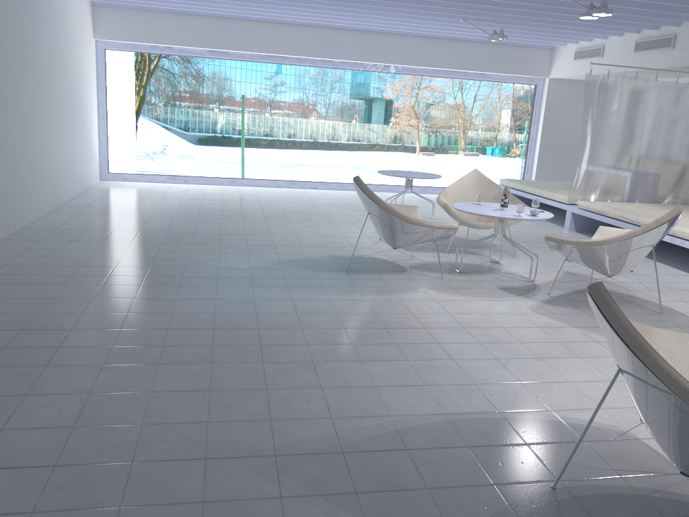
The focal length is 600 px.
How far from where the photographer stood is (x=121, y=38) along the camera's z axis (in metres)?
8.44

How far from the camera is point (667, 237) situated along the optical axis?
5661 mm

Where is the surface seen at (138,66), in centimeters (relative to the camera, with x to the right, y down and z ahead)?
(-352, -328, 1019)

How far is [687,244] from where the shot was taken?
541 centimetres

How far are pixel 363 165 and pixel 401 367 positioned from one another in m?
8.64

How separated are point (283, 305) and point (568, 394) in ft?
5.93

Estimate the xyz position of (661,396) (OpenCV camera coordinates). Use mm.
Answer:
(922, 402, 1734)

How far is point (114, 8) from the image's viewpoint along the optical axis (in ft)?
27.3

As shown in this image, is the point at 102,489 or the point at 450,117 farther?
the point at 450,117

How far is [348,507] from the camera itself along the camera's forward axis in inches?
75.7

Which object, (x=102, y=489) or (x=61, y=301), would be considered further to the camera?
(x=61, y=301)

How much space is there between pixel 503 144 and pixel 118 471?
35.8ft

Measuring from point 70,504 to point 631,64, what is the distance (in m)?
8.16

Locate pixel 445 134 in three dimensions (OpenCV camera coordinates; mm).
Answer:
(1951, -2378, 11494)

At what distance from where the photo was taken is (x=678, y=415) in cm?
170

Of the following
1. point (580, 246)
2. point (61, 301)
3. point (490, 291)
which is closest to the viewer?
point (61, 301)

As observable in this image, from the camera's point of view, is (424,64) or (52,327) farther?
(424,64)

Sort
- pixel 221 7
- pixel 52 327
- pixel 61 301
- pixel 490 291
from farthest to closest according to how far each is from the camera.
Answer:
pixel 221 7, pixel 490 291, pixel 61 301, pixel 52 327

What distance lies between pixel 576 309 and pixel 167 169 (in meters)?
8.32

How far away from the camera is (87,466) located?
2.04 metres

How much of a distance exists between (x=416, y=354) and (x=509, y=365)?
1.61 ft

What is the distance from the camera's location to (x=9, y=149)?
522 centimetres

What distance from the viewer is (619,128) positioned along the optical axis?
23.4ft
